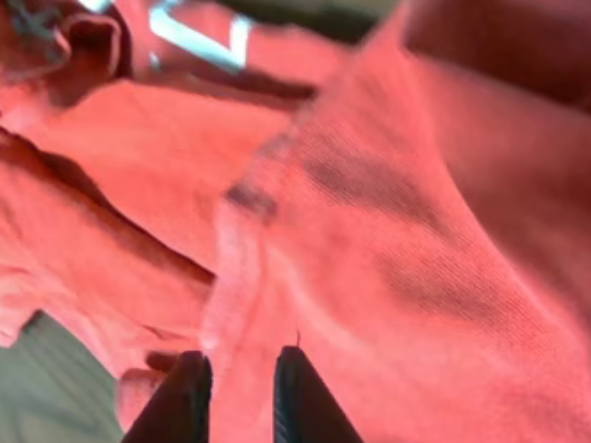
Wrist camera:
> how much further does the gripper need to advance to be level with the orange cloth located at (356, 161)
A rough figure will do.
Around 6 centimeters forward.
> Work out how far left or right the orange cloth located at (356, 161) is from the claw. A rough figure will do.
Close to 3 centimeters to the right.
